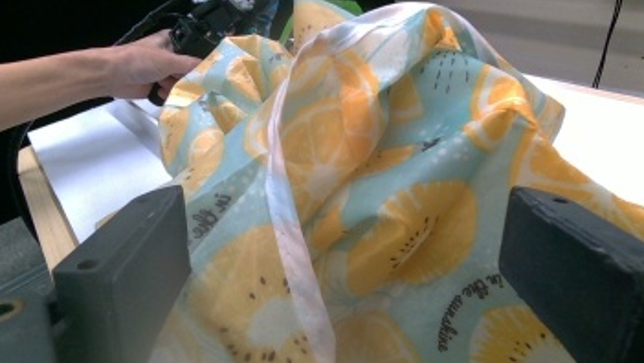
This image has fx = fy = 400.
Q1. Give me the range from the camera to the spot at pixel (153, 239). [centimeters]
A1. About 7.5 cm

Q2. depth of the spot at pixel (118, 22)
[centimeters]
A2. About 107.9 cm

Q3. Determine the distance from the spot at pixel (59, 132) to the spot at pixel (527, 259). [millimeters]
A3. About 605 mm

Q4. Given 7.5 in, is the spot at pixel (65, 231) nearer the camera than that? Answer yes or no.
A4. No

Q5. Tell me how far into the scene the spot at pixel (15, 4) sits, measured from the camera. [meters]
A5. About 0.928 m

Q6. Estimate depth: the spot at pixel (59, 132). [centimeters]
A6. About 53.0 cm

